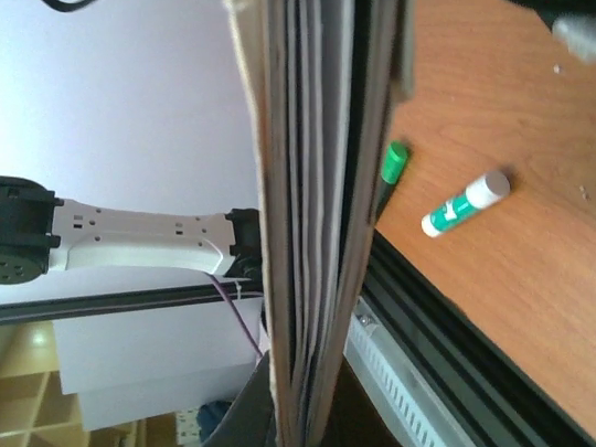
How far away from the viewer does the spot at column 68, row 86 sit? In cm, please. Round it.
70cm.
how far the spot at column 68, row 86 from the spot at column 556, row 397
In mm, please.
764mm.
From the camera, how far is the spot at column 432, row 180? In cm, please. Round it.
37cm.
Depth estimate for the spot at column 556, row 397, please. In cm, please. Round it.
26cm.
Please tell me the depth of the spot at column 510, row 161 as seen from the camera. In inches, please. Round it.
11in.
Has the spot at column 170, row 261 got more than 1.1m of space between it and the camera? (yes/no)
No.
